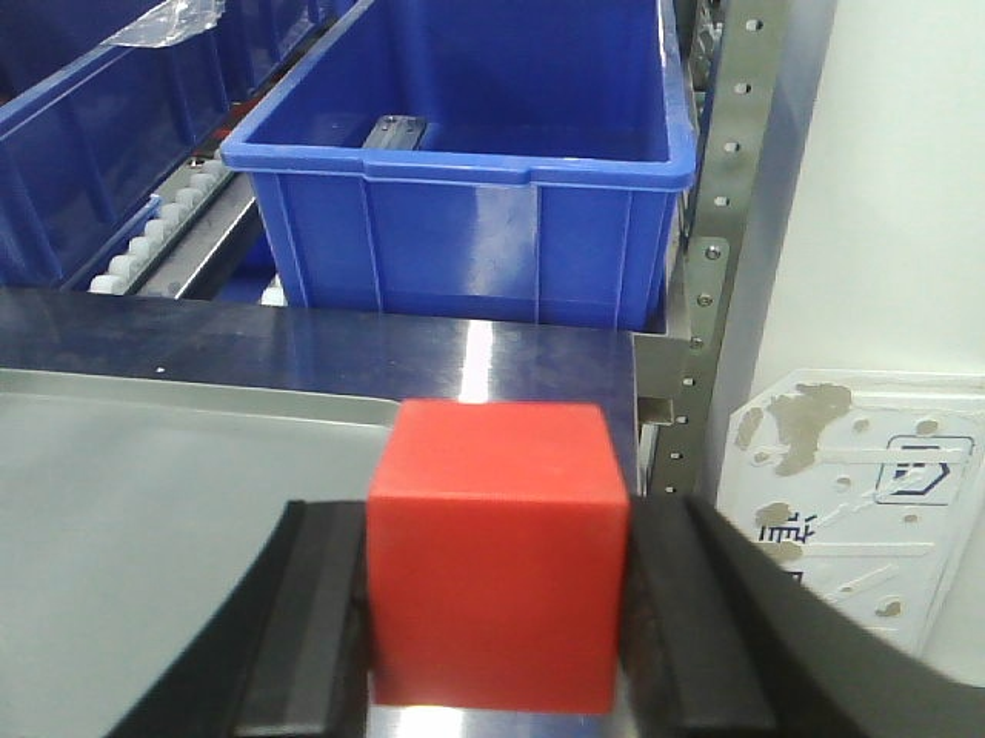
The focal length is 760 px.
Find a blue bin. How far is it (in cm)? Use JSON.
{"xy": [528, 211], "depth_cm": 56.0}
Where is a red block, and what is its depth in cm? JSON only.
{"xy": [500, 506], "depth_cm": 9.4}
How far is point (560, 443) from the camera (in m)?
0.107
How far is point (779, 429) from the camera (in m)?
0.867
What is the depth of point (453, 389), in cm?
53.9
